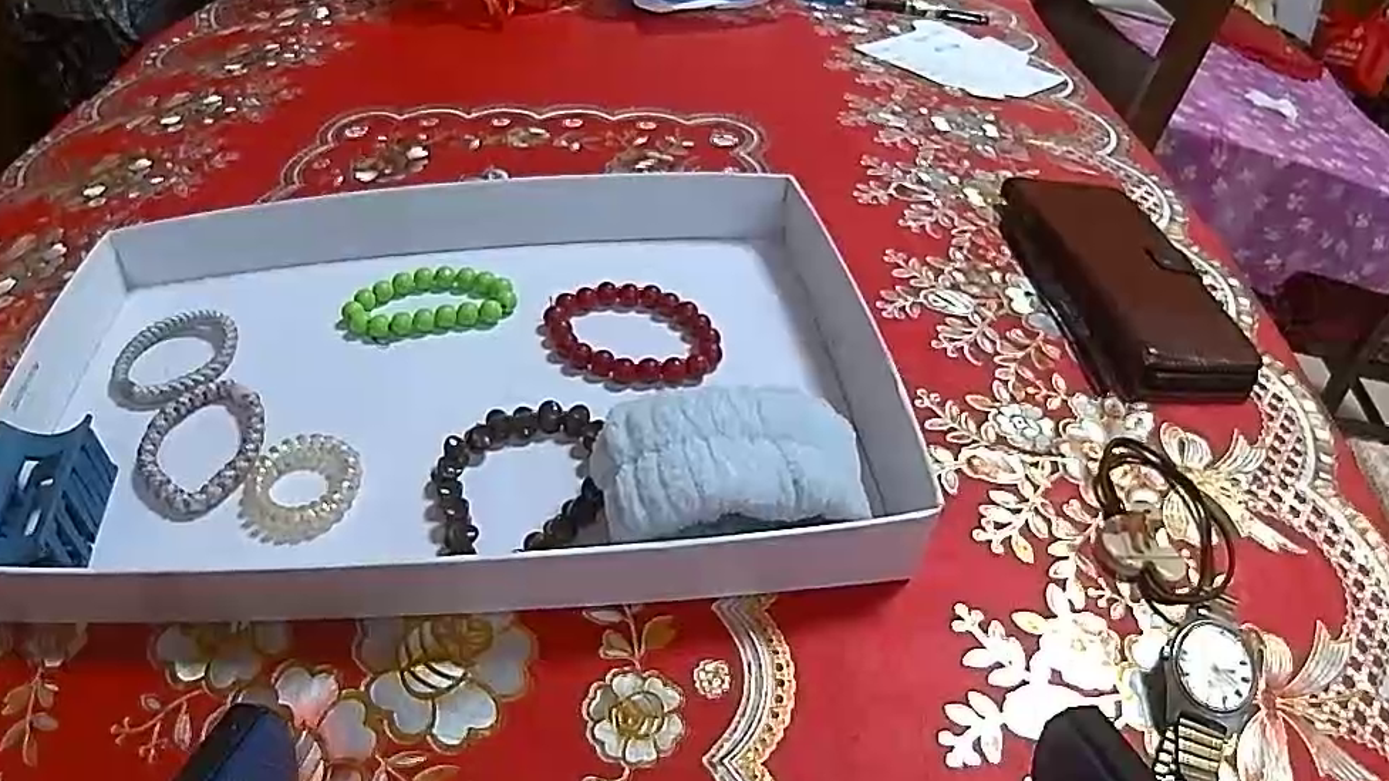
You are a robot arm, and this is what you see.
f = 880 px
What's the grasp width for the pale blue scrunchie?
About 1.7 in, judging by the image.

How long is the pale blue scrunchie in reality?
Around 3.2 in long.

Q: distance between the blue clip @ <40, 490> and the pale blue scrunchie @ <734, 458>?
Roughly 9.7 in in a straight line.

